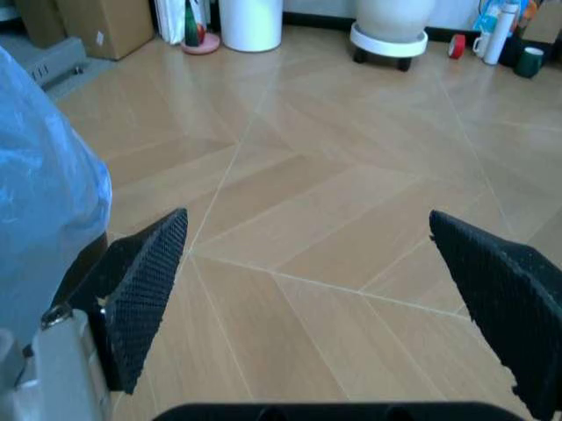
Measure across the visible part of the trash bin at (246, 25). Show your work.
Actual size: about 32.6 cm
Opposite edges: (221, 25), (281, 25)
Apparent size = 281 - 221 = 60 px
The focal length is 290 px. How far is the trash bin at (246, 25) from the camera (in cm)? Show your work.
Depth = focal length * actual size / apparent size = 290 * 32.6 / 60 = 157.6 cm
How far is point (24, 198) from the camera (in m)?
0.26
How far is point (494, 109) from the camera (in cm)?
121.0
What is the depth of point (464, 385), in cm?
51.1
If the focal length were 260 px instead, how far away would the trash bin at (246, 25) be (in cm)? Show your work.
Depth = focal length * actual size / apparent size = 260 * 32.6 / 60 = 141.3 cm
